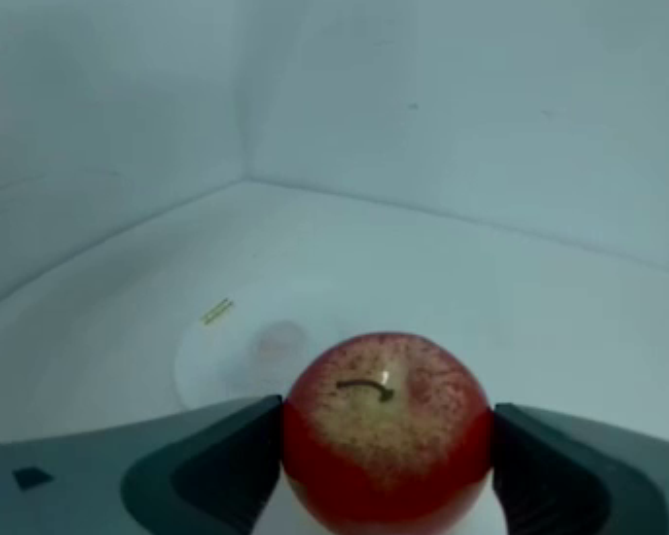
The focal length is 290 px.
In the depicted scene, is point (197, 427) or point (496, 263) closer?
point (197, 427)

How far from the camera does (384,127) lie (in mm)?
399

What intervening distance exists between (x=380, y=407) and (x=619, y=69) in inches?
15.53

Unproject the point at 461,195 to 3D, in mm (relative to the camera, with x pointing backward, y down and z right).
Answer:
(-373, -100, 174)

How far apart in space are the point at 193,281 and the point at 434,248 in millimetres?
285

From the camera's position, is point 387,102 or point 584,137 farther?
point 387,102

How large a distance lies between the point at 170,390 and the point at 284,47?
52.2 cm

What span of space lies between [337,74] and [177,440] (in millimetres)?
484

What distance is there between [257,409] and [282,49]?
557 millimetres

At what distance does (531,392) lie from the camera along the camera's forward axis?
0.170 metres

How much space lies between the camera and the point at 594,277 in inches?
9.81

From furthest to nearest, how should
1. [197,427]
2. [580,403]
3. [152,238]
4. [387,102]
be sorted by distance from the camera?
[152,238]
[387,102]
[580,403]
[197,427]

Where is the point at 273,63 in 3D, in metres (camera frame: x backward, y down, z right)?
(-0.468, -0.364, -0.122)

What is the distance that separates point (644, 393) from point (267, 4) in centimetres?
72.6

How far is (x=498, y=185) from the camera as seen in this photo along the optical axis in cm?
33.5

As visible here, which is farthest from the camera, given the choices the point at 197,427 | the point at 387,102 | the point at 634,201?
the point at 387,102

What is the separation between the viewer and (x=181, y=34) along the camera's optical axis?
17.61 inches

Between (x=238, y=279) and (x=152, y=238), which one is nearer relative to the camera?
(x=238, y=279)

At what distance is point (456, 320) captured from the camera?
0.785 ft

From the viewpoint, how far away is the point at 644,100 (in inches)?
7.08

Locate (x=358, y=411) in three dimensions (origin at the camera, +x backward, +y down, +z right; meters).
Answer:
(-0.070, 0.036, 0.005)

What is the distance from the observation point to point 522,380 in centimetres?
18.0

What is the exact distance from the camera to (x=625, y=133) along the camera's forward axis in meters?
0.210
